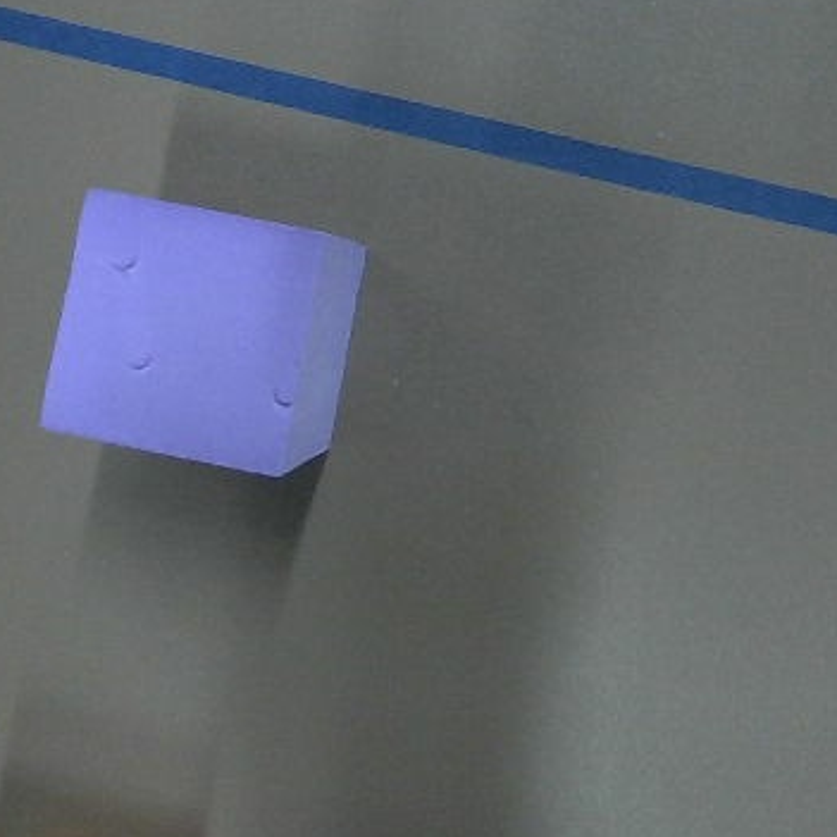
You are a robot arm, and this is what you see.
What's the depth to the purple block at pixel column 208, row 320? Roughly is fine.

27 centimetres

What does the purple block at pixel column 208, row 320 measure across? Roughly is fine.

7 centimetres

